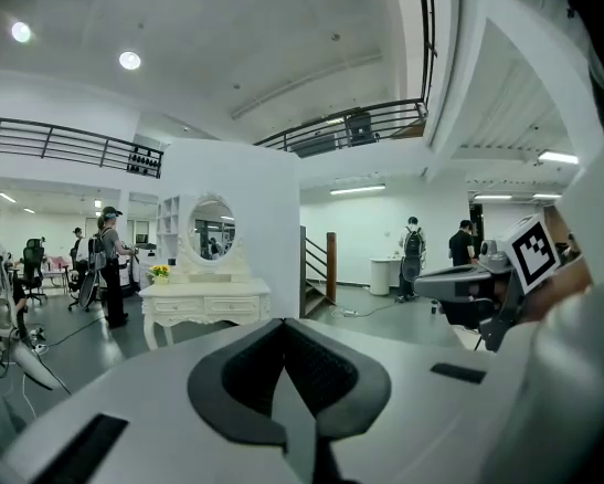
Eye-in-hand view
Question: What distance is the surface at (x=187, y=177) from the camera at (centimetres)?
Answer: 233.2 cm

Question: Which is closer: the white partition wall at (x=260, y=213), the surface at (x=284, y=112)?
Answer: The white partition wall at (x=260, y=213)

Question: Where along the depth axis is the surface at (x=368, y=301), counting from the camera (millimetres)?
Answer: 3006 mm

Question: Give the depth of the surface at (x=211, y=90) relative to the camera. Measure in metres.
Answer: 3.494 m

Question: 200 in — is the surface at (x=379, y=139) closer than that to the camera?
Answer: Yes

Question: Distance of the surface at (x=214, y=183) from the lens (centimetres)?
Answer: 204.2 cm

